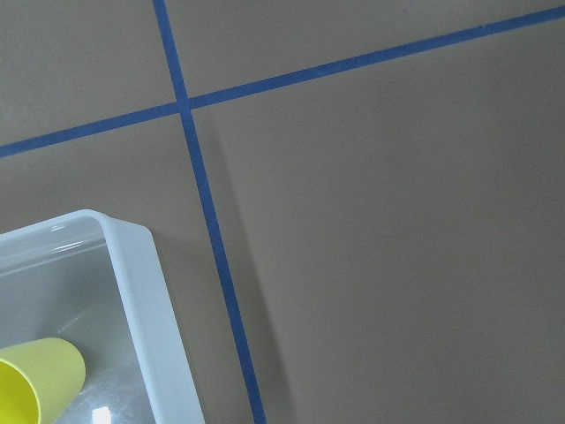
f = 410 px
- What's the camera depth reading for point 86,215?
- It's roughly 9.6 in from the lens.
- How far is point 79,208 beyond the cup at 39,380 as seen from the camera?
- Something like 2.7 in.
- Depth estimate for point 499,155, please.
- I'd estimate 13.7 in.
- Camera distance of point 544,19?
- Approximately 13.8 in.
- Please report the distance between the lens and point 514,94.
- The camera is 13.8 in from point 514,94.
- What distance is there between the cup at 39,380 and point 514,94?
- Looks like 16.9 in.
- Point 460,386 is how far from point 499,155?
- 7.8 in
